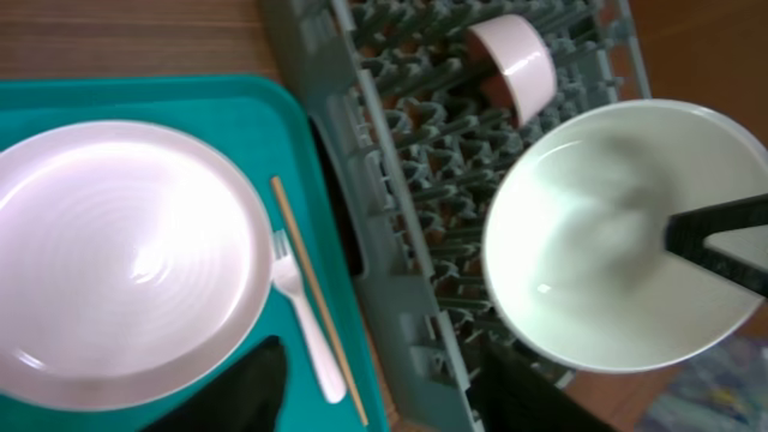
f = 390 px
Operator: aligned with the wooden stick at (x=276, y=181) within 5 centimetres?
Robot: no
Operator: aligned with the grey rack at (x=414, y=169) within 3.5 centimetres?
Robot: no
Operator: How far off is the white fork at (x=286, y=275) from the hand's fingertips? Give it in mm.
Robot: 244 millimetres
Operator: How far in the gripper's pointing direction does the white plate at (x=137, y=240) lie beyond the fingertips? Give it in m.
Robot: 0.17 metres
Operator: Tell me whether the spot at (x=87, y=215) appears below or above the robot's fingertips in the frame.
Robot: above
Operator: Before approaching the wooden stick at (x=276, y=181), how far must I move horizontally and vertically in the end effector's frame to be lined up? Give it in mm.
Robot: 92 millimetres to the left, 46 millimetres down
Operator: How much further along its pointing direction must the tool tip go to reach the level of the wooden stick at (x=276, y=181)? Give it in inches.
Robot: 9 inches
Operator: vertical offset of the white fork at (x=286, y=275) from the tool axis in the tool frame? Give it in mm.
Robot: 115 millimetres down
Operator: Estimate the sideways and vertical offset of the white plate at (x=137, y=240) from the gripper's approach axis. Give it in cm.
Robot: 17 centimetres to the left, 6 centimetres down
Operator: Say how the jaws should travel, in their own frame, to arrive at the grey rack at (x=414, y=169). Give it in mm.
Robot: 29 millimetres to the right, 58 millimetres down, 303 millimetres forward
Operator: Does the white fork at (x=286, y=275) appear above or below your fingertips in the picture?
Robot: above
